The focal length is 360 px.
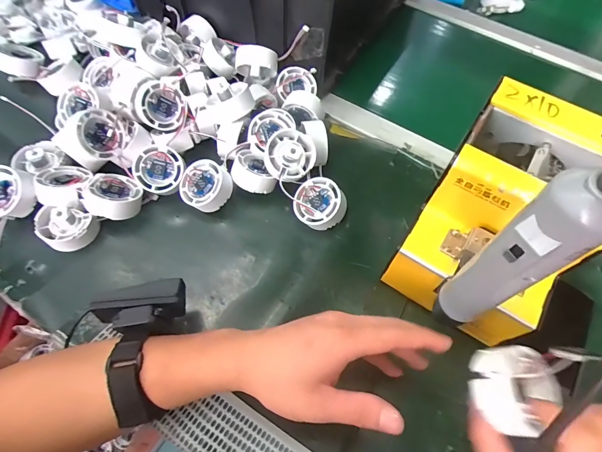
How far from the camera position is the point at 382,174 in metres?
0.447

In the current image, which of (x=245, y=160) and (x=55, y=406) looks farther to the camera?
(x=245, y=160)

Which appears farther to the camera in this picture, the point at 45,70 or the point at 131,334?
the point at 45,70

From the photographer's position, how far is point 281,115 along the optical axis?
43.0cm

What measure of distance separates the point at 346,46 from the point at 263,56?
0.138 metres

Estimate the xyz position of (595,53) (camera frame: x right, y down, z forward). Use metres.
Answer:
(0.676, -0.395, 0.825)

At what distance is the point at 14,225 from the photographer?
41.3 centimetres

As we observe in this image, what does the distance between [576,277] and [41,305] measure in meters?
0.577

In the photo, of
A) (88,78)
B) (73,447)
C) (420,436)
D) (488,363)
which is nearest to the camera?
(488,363)

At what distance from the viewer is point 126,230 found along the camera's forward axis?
392 millimetres

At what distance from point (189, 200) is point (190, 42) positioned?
26.9 cm

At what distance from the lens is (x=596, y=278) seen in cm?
40.2

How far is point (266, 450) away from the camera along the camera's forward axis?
299mm

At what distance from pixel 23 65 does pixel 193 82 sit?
0.736ft

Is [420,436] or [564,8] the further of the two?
[564,8]

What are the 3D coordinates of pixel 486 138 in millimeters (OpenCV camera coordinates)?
(177, -83, 344)

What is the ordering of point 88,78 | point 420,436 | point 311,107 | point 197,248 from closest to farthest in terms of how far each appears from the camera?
point 420,436, point 197,248, point 311,107, point 88,78

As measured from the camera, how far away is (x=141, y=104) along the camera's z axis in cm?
41.6

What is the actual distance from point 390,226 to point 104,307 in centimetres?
29.9

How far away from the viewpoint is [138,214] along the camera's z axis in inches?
16.24

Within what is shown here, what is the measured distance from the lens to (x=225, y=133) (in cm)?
42.3

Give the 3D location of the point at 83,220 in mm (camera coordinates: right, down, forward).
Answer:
(-237, -6, 392)

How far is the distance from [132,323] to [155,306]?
0.021 m
